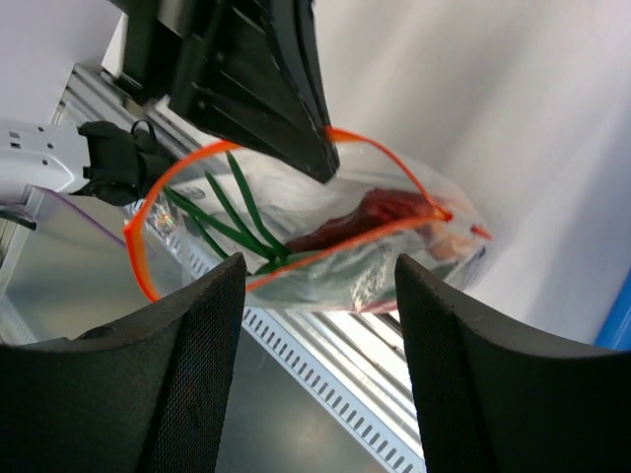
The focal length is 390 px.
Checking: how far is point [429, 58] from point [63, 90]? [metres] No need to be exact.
Approx. 0.62 metres.
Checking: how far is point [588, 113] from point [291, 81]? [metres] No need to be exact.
Approx. 0.32 metres.
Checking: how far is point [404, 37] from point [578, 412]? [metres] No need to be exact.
Approx. 0.46 metres.
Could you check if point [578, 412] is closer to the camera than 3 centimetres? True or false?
False.
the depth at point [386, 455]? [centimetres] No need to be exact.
Approx. 42 centimetres.
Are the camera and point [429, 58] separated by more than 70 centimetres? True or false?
False.
